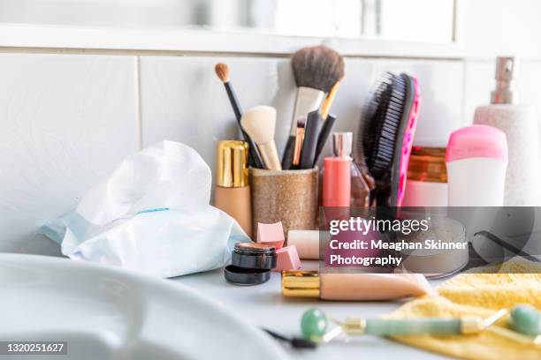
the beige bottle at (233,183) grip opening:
31mm
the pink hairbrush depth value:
980mm
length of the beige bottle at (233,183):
95mm
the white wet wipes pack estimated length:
175mm
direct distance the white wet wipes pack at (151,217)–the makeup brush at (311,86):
232mm
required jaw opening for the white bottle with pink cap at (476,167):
58mm
